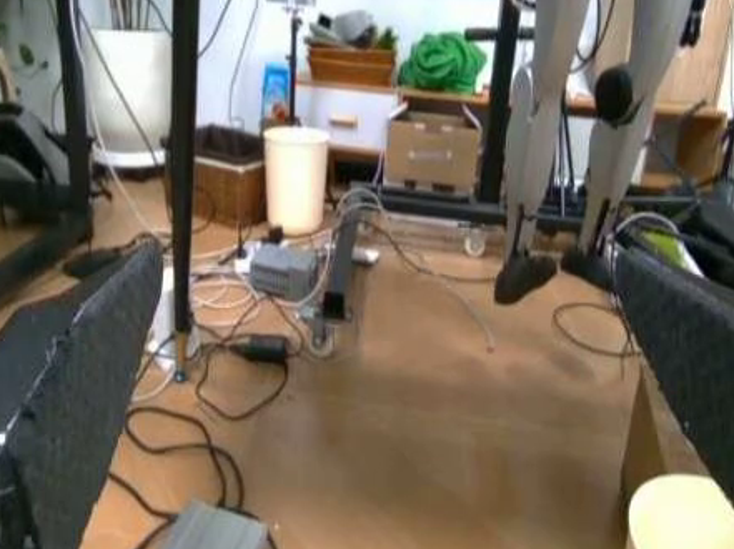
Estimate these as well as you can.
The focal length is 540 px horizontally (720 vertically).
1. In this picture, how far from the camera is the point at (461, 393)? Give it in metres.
roughly 1.27 m
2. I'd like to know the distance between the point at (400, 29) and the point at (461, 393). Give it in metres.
roughly 1.68 m
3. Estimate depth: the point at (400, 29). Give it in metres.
roughly 2.55 m
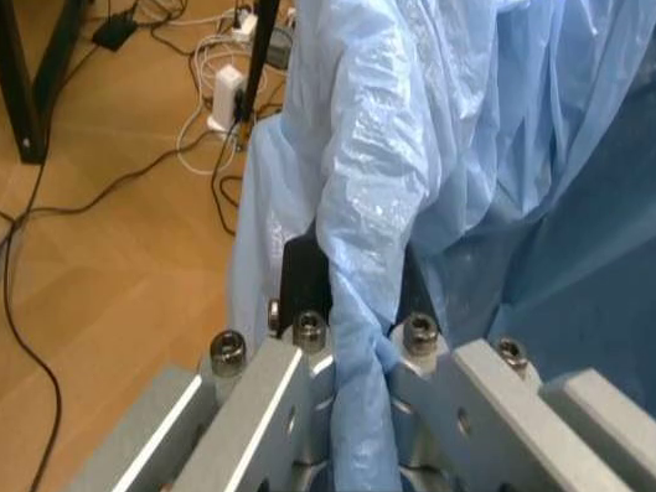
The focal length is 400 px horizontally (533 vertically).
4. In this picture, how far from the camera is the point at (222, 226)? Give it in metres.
roughly 1.09 m
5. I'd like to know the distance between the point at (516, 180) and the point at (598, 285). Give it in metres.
roughly 0.06 m
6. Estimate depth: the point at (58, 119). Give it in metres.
roughly 1.13 m
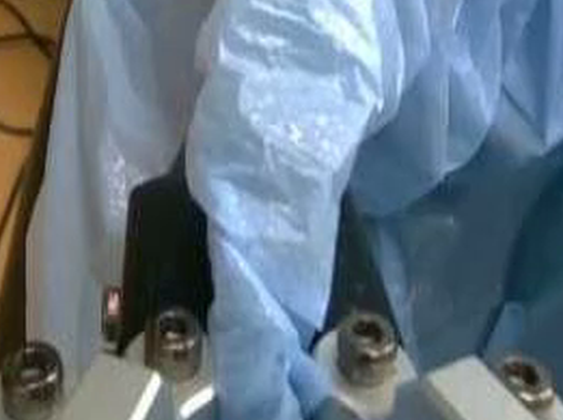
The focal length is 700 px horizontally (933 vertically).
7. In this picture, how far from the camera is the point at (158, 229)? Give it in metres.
roughly 0.11 m
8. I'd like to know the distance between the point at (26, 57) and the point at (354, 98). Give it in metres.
roughly 0.94 m
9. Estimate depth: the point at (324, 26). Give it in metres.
roughly 0.11 m
